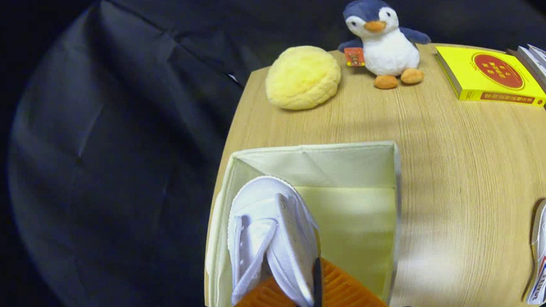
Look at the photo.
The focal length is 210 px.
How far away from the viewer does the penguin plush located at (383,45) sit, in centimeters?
30.5 cm
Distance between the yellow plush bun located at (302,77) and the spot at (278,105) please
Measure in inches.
3.6 in
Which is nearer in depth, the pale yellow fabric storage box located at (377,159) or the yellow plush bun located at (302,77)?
the pale yellow fabric storage box
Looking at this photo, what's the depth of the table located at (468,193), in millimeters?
210 mm
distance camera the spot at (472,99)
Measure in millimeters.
255 mm
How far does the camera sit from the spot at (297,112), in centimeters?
47.4 cm
